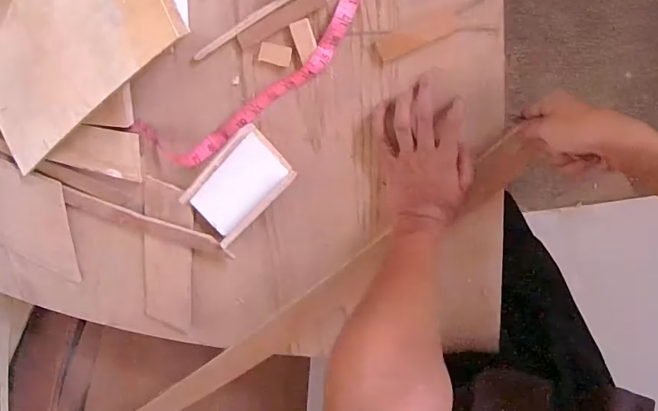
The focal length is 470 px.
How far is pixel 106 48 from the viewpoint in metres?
0.364

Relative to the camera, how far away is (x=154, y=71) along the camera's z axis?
0.512 meters

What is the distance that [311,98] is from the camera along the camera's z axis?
0.494m

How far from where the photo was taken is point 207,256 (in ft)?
1.939

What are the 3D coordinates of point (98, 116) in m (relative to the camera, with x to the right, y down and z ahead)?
(-0.285, -0.089, 0.512)

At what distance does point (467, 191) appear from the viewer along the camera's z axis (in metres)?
0.475

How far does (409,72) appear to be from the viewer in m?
0.459

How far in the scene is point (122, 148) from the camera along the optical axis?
0.548 meters

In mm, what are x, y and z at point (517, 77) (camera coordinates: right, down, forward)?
(473, -321, 1081)

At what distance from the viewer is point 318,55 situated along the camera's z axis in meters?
0.463

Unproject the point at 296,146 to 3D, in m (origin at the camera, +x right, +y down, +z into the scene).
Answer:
(-0.037, -0.065, 0.519)

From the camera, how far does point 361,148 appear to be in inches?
19.79
